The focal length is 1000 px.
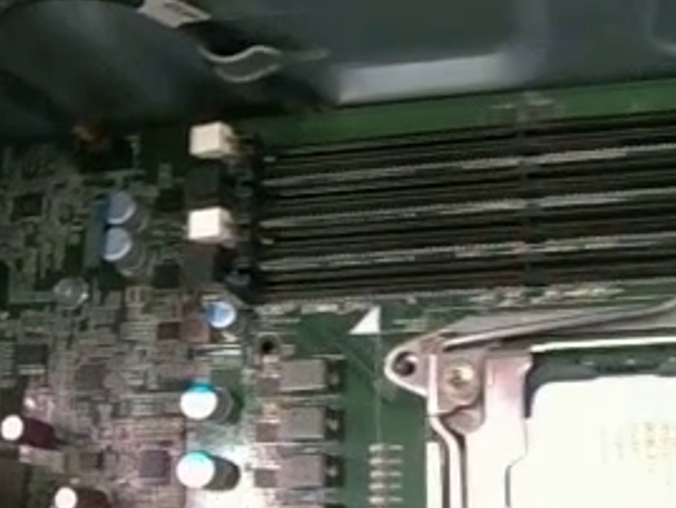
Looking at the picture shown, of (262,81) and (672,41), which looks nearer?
(672,41)

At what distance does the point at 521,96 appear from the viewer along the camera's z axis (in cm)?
22.8

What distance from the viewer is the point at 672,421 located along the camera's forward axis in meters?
0.190

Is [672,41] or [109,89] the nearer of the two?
[672,41]

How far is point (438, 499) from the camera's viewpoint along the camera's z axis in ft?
0.662

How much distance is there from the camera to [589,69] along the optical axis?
0.731 feet

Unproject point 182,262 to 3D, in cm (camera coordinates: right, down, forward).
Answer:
(-3.6, 0.2, 23.9)

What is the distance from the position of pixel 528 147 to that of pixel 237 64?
6.6cm

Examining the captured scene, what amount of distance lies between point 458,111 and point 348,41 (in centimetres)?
3.1

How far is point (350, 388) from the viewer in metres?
0.218

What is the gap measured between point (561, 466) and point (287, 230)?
82 mm

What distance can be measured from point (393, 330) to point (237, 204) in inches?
1.75

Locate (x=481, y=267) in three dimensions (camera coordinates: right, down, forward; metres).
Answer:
(0.031, 0.003, 0.216)

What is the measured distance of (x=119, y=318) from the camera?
0.783ft

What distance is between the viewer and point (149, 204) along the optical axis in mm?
246

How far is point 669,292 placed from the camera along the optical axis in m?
0.204

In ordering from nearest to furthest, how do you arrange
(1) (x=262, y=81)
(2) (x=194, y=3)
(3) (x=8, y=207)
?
(2) (x=194, y=3), (1) (x=262, y=81), (3) (x=8, y=207)

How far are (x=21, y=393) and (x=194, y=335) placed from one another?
45mm

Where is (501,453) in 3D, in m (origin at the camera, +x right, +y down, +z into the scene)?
(0.033, 0.041, 0.198)

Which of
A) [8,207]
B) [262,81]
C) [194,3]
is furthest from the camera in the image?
[8,207]

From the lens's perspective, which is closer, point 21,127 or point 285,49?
point 285,49

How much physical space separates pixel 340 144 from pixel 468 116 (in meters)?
0.030

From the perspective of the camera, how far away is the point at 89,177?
25.3cm
